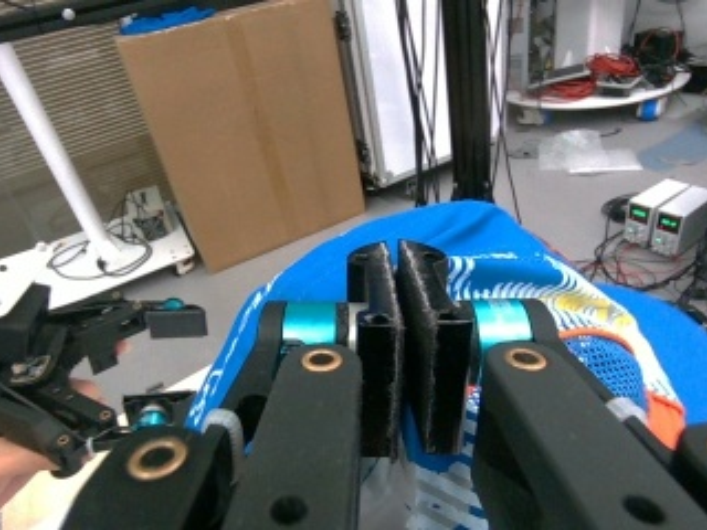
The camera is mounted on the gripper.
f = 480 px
Depth to the surface at x=370, y=164, please. In cm, please. Tell me briefly.
Somewhere near 194 cm.
distance from camera to the surface at x=549, y=45 (cm)? Answer in a sentence.
I'd say 265 cm.
From the camera, how far is the surface at x=65, y=62 (cm)? Tell me briefly.
Depth: 202 cm.
distance camera the surface at x=591, y=171
In cm, please. Tell me briefly.
Roughly 211 cm from the viewpoint.
Tell me how far it is between the surface at x=370, y=164 and the surface at x=173, y=210. In cm, please. Tell me briefly.
Estimated: 84 cm.
For this image, determine the depth of the surface at x=237, y=96. In cm, please. Tell me briefly.
Depth: 159 cm.
please estimate depth for the surface at x=173, y=210
In cm, please. Tell me briefly.
198 cm, roughly.
